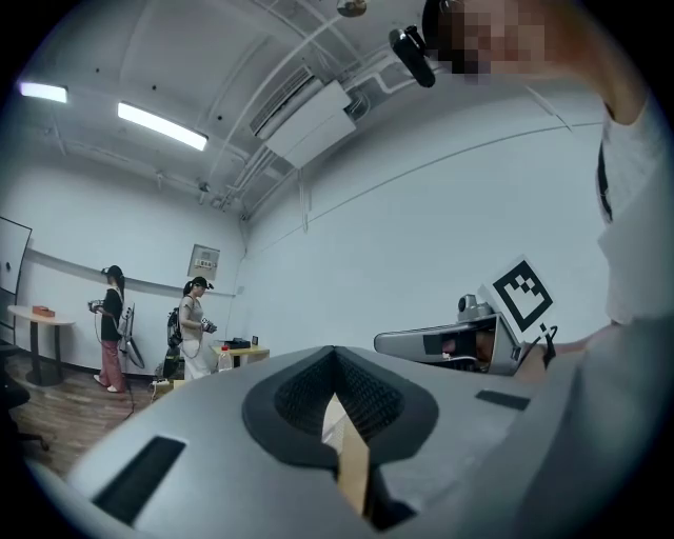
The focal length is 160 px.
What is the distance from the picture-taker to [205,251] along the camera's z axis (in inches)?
91.16

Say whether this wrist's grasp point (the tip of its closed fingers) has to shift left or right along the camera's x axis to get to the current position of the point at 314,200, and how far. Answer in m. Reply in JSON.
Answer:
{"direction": "left", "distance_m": 0.272}

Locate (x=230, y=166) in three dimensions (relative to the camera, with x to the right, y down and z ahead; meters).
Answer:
(-1.676, -1.618, 1.979)

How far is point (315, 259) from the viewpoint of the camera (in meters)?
1.54

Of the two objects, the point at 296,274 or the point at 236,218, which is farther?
the point at 236,218

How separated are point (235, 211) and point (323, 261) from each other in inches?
102.09

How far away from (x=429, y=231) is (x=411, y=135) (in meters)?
1.03

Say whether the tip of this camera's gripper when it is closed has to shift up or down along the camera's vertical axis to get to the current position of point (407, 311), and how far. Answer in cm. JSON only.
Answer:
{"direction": "down", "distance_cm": 21.0}

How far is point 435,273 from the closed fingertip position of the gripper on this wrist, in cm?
97.4

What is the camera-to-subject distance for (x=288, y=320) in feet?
5.31

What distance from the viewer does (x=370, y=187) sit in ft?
4.32

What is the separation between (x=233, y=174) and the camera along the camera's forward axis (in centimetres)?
212.3

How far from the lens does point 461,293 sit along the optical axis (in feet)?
2.52

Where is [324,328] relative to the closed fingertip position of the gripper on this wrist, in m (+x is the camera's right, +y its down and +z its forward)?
(-0.108, 0.453, 1.193)

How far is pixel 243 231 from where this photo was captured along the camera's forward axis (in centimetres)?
293.7

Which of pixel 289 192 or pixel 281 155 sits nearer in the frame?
pixel 281 155

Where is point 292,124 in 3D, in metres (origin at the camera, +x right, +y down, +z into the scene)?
(-0.448, -1.460, 1.249)

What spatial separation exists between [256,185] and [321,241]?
1.92 metres

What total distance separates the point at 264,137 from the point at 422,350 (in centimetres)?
216.7

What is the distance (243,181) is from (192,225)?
121.5 centimetres

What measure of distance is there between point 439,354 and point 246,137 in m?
2.81

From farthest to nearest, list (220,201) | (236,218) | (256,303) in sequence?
(236,218) → (220,201) → (256,303)

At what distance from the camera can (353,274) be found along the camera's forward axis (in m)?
1.25

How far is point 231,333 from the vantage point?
7.895ft

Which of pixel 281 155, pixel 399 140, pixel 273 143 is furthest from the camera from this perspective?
pixel 281 155

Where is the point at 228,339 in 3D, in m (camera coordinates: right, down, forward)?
(-1.887, 1.221, 2.330)

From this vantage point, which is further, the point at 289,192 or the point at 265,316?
the point at 289,192
